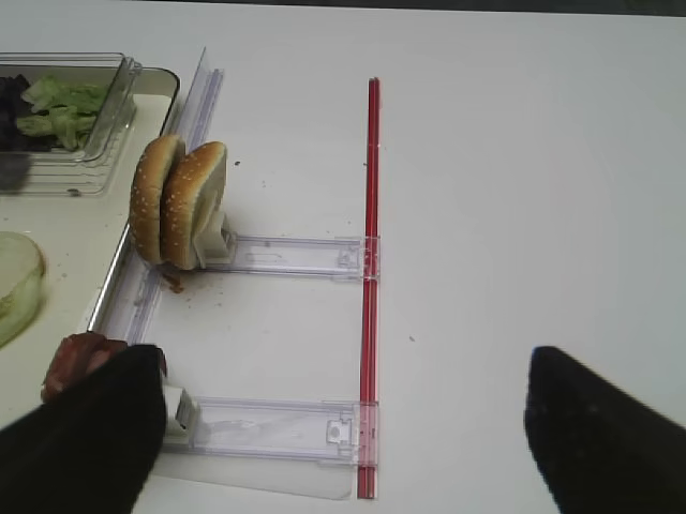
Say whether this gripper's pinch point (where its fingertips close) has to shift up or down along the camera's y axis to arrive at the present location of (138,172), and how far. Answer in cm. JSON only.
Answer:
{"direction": "up", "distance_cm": 7.6}

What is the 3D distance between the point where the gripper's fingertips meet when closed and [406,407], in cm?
23.5

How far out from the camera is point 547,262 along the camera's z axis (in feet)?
1.336

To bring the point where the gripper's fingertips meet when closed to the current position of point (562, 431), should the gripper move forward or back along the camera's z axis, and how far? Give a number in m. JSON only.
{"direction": "back", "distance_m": 0.018}

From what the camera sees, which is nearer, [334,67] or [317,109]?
[317,109]

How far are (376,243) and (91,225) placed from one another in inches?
9.05

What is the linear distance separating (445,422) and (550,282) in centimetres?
13.9

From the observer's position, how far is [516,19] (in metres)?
0.611

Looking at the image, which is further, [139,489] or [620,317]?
[620,317]

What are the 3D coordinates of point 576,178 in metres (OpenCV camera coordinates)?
(0.201, -0.055, 0.460)

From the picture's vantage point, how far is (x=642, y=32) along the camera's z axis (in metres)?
0.598

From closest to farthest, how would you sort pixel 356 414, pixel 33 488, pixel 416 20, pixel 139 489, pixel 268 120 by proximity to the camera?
pixel 33 488, pixel 139 489, pixel 356 414, pixel 268 120, pixel 416 20

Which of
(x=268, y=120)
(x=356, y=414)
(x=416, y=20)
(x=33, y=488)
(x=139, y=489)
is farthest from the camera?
(x=416, y=20)

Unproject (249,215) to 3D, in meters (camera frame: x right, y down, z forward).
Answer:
(-0.080, -0.021, 0.434)

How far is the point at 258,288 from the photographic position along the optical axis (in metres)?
0.391

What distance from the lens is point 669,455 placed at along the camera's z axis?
75mm

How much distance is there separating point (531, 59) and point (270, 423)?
45.9 cm

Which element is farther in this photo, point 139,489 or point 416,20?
point 416,20

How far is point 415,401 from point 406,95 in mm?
313

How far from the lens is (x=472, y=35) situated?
1.939ft

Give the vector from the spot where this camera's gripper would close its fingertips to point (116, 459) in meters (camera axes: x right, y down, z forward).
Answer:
(-0.042, 0.008, -0.021)

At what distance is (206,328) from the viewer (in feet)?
1.219

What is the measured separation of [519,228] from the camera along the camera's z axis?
42.7cm

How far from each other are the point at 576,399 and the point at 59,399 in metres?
0.091

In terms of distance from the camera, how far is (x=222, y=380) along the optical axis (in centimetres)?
34.9

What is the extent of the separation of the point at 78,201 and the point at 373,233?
0.809ft

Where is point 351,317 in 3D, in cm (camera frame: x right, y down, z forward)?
(0.4, 5.5, 37.8)
